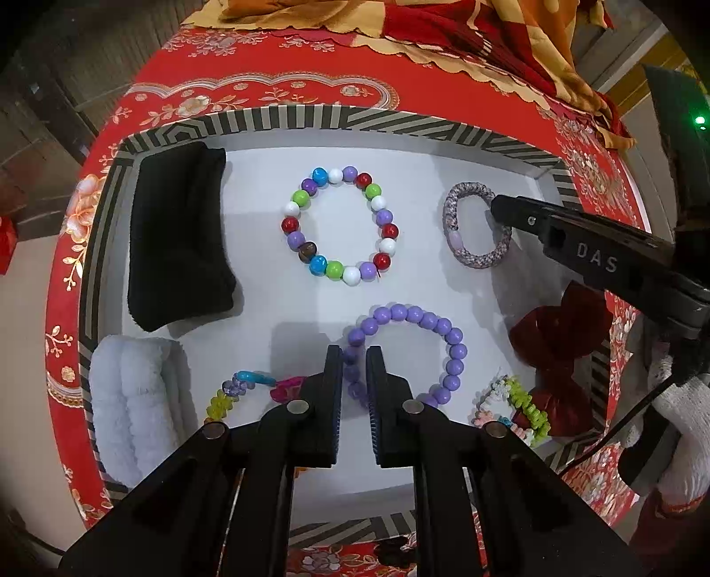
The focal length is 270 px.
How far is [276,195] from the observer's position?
0.151m

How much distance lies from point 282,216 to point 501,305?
0.483 ft

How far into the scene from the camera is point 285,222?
14.1cm

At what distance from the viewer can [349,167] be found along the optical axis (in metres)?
0.153

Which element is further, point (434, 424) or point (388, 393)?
point (388, 393)

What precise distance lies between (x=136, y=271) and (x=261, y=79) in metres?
0.191

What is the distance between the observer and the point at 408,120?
0.464 ft

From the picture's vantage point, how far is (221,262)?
0.129m

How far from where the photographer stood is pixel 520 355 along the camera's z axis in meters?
0.153

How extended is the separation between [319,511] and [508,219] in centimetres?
20.6

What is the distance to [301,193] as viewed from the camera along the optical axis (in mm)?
145

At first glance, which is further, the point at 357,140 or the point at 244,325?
the point at 357,140

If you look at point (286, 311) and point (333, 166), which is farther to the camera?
point (333, 166)

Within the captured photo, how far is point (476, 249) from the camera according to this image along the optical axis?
0.165 metres

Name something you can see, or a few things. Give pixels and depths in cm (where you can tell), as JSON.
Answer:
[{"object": "striped-rim box", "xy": [311, 116], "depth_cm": 13.6}, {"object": "purple bead bracelet", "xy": [411, 351]}, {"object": "black cushion roll", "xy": [178, 235], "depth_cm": 11.0}, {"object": "pastel flower bracelet", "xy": [510, 411]}, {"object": "multicolour bead bracelet", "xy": [341, 224]}, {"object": "translucent flower-bead strand", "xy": [242, 391]}]

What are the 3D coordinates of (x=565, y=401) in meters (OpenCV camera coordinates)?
(0.147, 0.076, 0.134)

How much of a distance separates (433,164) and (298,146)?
9.3cm

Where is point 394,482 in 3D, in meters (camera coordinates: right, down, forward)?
(0.025, 0.111, 0.129)
